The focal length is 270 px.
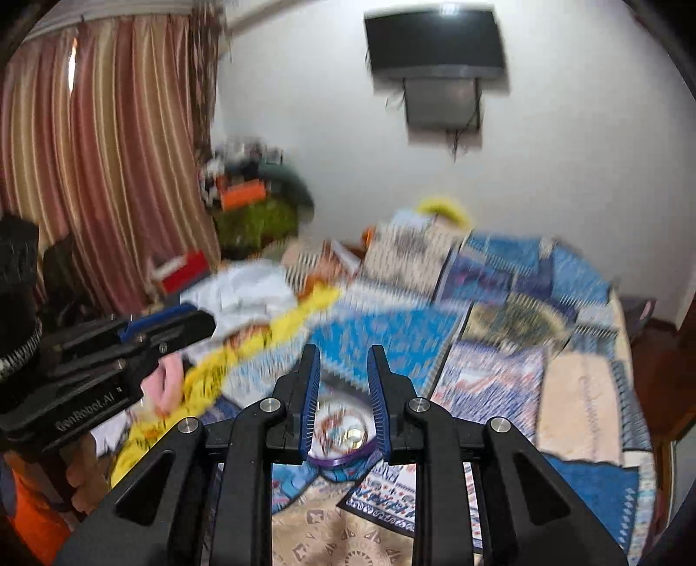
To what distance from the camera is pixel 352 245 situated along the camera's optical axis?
1159mm

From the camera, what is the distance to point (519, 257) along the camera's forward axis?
0.707 meters

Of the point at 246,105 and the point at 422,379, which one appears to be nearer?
the point at 422,379

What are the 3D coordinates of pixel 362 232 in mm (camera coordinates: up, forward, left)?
(375, 1782, -157)

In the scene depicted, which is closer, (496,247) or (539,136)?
(496,247)

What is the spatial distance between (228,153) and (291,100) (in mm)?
563

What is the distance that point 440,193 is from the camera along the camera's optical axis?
1.395 m

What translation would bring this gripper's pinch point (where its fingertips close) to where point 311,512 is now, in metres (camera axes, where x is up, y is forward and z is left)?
(-0.180, 0.064, 0.028)

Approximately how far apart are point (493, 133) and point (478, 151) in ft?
0.456

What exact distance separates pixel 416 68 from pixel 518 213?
95.4 cm

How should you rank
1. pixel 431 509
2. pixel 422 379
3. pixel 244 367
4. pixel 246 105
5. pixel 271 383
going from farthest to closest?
pixel 246 105, pixel 244 367, pixel 271 383, pixel 422 379, pixel 431 509

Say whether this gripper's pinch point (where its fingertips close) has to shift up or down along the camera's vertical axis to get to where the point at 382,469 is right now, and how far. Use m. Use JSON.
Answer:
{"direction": "down", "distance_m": 0.152}

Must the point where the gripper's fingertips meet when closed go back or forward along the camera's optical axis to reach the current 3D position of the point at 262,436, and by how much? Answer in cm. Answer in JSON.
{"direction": "back", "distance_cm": 6.5}

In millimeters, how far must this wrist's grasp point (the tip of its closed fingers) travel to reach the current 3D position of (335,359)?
293

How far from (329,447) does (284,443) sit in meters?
0.250

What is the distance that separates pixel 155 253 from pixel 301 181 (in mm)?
1115

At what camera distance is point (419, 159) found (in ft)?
4.427

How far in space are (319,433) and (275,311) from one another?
1.882ft

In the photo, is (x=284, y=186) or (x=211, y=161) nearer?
(x=284, y=186)

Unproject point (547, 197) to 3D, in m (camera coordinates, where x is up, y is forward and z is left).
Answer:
(0.490, 1.067, -1.131)

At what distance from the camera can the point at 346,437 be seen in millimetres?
285

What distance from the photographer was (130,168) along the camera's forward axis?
1.250m

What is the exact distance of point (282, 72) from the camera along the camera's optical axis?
139.4 cm

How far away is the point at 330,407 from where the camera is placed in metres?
0.328

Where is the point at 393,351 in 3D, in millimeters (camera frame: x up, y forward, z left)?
(-102, 422, -88)

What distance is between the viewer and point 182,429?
63 millimetres

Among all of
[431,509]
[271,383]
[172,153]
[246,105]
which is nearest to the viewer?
[431,509]
